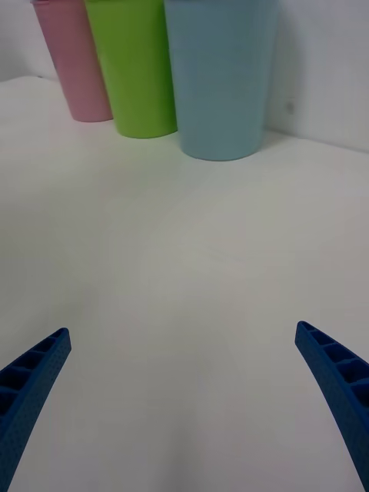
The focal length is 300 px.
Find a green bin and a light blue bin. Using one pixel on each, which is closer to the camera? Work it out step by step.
Green bin: at (132, 47), depth ≈ 48.3 cm
Light blue bin: at (221, 65), depth ≈ 40.7 cm
Compare the depths: 40.7 < 48.3
Answer: light blue bin
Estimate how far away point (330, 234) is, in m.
0.358
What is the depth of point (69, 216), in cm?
42.1
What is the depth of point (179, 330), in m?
0.280
